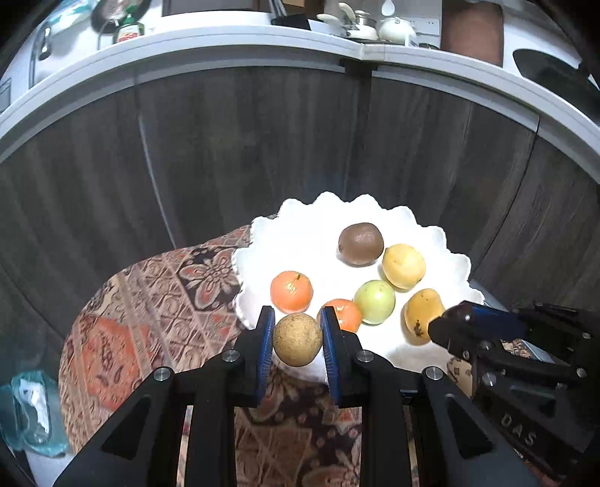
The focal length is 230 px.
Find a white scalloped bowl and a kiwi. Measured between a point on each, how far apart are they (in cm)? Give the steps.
White scalloped bowl: at (299, 241), depth ≈ 31.0 cm
Kiwi: at (361, 241), depth ≈ 28.6 cm
Gap across the image ≈ 7.9 cm
Depth gap = 31.0 - 28.6 = 2.4 cm
Total distance = √(gap across the image² + depth gap²) = √(7.9² + 2.4²) = 8.3 cm
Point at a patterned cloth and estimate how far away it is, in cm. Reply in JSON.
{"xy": [165, 310], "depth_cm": 24.8}
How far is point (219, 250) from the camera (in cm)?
32.9
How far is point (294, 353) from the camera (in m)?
0.100
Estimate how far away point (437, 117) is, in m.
0.295
